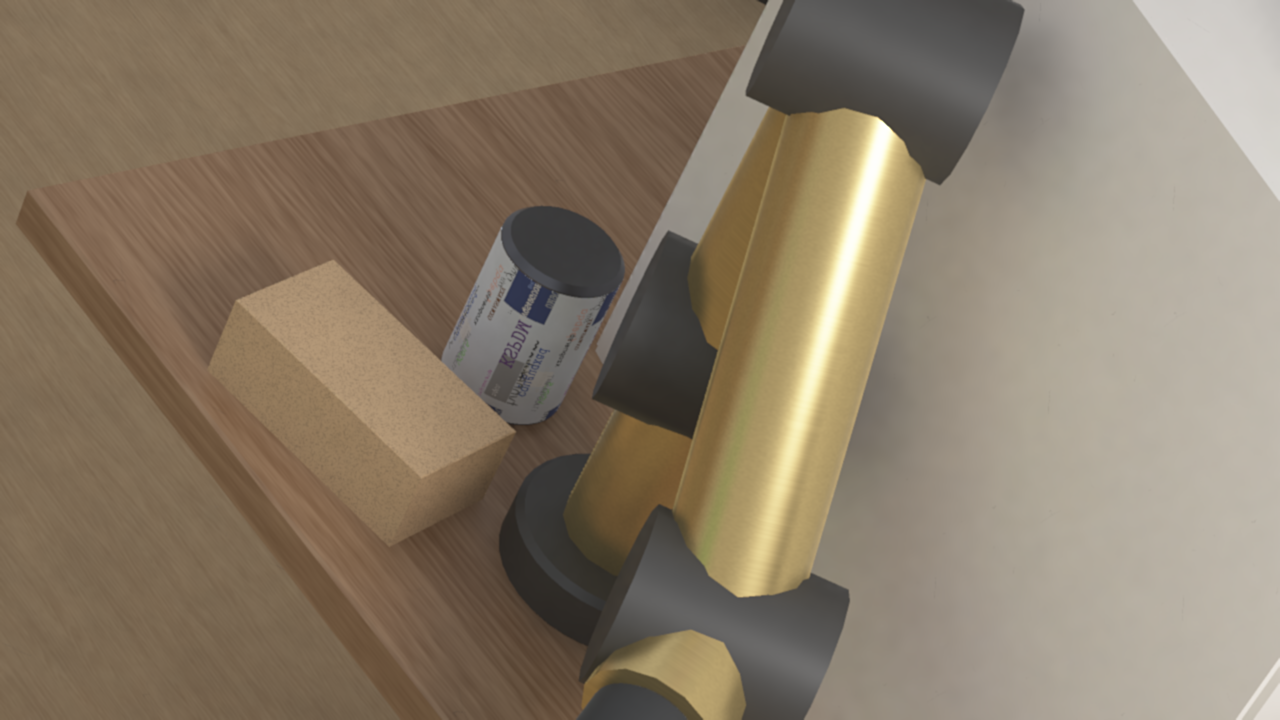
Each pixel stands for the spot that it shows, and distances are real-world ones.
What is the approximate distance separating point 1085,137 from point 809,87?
14.0 cm

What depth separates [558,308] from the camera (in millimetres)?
2049

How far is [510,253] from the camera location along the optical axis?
80.65 inches

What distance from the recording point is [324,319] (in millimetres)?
2030

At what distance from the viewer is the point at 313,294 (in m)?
2.042

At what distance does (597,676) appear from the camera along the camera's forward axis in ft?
5.909

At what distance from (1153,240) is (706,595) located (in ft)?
0.909

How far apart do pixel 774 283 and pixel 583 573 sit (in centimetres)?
26.4

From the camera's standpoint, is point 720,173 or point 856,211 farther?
point 720,173

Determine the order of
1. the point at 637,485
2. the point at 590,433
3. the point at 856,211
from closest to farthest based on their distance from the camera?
the point at 856,211 < the point at 637,485 < the point at 590,433

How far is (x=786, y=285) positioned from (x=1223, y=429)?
0.734ft

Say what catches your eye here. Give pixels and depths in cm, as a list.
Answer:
- box [360,401]: 199.1 cm

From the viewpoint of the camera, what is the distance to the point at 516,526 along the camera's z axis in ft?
6.580

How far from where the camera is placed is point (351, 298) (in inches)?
80.76

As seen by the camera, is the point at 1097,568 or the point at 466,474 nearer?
the point at 1097,568

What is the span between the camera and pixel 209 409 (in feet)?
6.648

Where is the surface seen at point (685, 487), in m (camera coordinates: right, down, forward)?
(0.023, 0.063, 1.828)

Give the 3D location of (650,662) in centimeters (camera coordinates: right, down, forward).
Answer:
(0.5, 14.6, 178.8)
